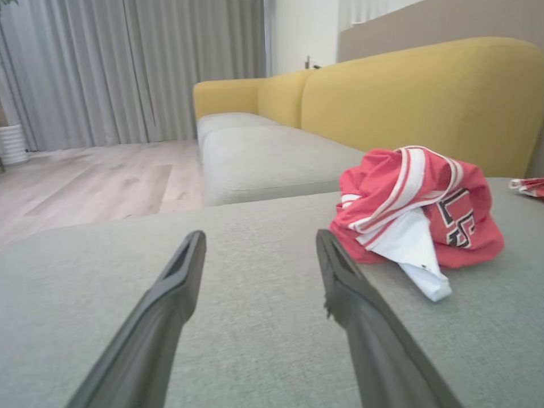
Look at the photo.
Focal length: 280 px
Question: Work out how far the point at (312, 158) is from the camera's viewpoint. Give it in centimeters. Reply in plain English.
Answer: In camera coordinates, the point at (312, 158) has a depth of 83.9 cm.

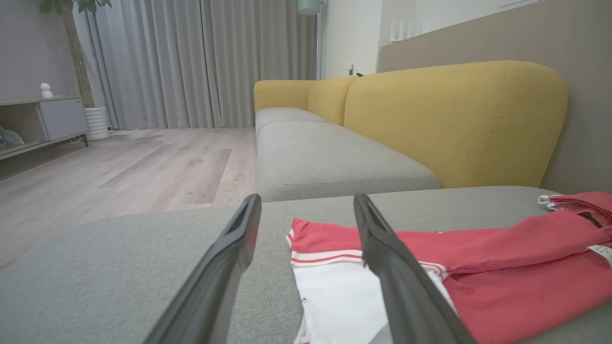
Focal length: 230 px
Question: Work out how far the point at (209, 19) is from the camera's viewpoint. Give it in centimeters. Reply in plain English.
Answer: In camera coordinates, the point at (209, 19) has a depth of 299.0 cm.

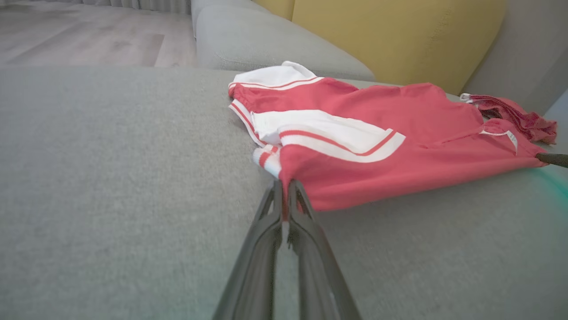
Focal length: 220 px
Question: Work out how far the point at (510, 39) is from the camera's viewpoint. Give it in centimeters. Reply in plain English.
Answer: In camera coordinates, the point at (510, 39) has a depth of 65.5 cm.

